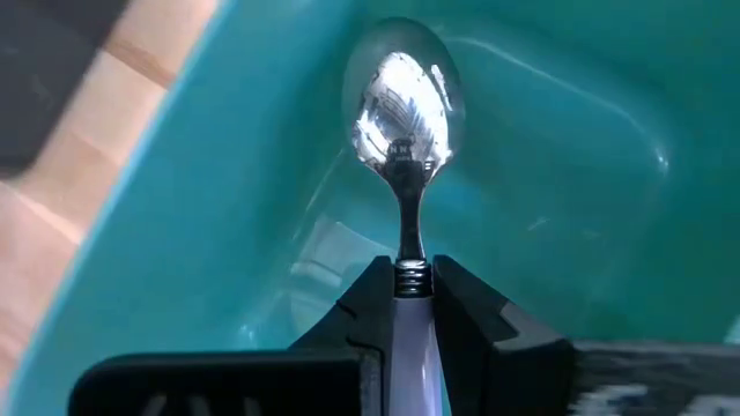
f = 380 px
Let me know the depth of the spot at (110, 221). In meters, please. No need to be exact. 0.09m
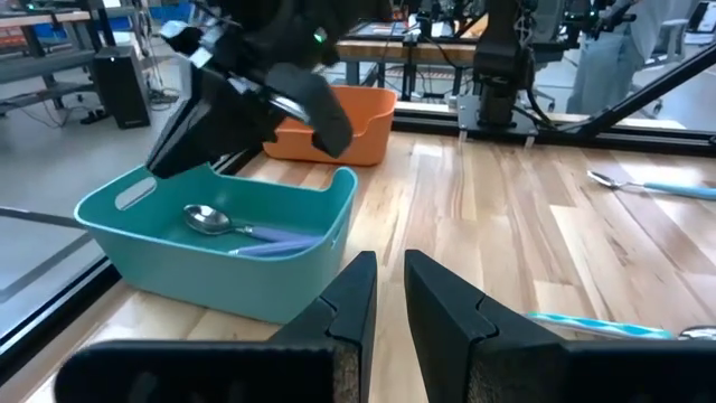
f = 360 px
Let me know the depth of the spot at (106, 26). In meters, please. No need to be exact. 3.40m
